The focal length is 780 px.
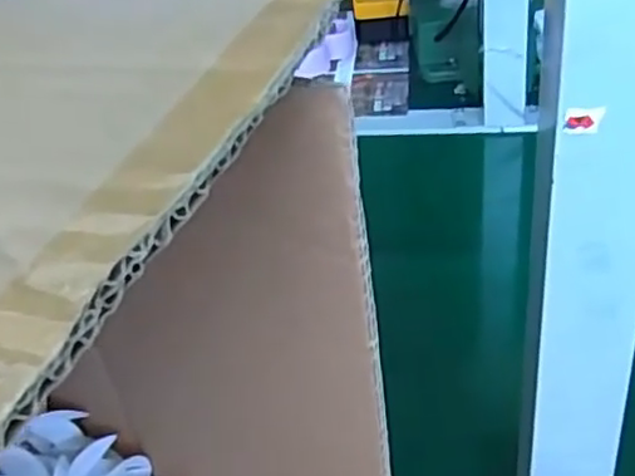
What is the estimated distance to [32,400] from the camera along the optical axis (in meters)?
0.121

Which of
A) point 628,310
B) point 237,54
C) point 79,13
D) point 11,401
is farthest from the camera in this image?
point 628,310

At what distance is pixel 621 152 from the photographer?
10.49 inches

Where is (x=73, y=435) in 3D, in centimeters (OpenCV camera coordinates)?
(-12.7, 10.2, 42.9)

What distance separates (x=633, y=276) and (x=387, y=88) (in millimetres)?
574

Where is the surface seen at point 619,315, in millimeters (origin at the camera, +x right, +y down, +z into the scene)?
(123, 32, 311)

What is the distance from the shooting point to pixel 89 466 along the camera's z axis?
0.414m

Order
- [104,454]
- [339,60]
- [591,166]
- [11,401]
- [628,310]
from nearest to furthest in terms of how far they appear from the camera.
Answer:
[11,401] < [591,166] < [628,310] < [104,454] < [339,60]

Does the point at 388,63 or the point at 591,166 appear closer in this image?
the point at 591,166

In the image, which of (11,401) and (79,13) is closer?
(11,401)

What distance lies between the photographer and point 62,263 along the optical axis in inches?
5.48

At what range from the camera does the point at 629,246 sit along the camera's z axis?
29.1cm

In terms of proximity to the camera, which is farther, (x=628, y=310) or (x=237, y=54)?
(x=628, y=310)

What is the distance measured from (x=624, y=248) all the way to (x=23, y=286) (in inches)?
8.94

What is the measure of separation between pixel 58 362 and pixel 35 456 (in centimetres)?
33.2

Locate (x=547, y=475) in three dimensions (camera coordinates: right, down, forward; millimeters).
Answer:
(111, 114, 378)

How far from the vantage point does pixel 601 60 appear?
0.245m

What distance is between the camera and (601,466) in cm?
37.5

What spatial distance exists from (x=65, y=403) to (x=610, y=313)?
284 millimetres

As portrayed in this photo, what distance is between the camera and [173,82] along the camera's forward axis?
0.586 feet

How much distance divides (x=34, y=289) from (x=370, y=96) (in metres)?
0.725

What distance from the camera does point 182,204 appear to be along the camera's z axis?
14.8cm
